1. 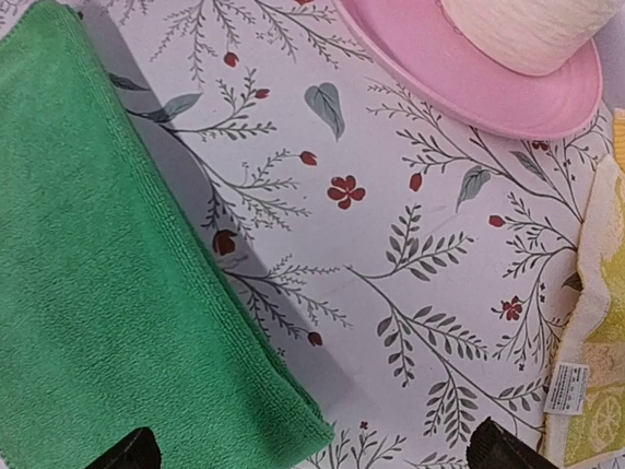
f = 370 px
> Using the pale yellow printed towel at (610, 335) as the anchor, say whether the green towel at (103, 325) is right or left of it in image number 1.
Left.
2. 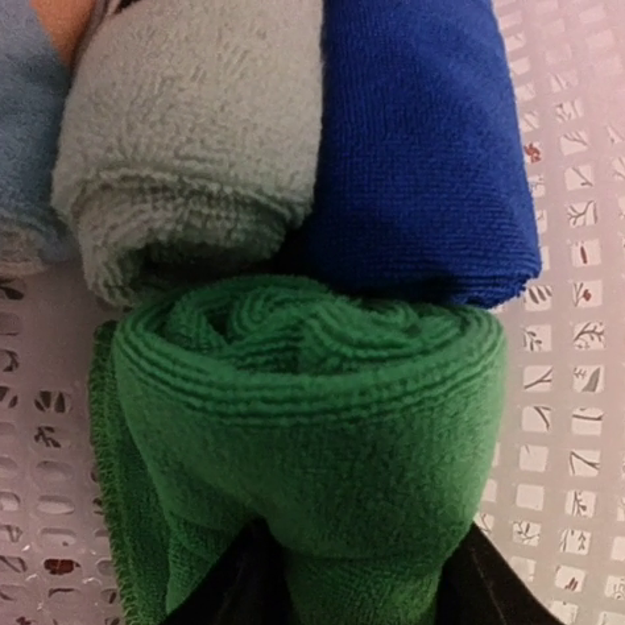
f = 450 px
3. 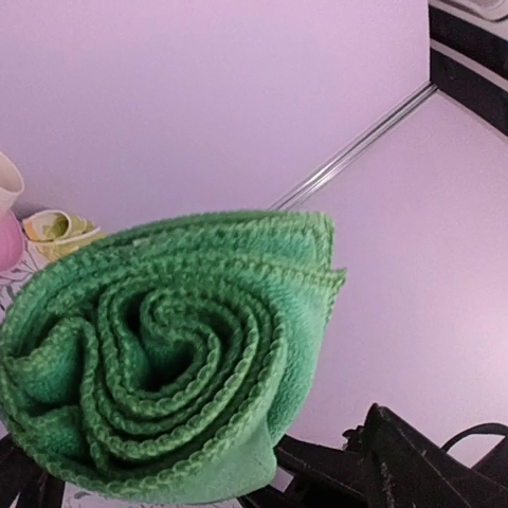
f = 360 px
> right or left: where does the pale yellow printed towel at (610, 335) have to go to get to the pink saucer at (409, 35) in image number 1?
Left.
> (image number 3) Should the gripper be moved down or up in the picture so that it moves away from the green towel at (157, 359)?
Down.
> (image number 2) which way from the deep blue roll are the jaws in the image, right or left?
Left.
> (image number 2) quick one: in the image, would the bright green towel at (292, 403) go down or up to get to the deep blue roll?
Up.
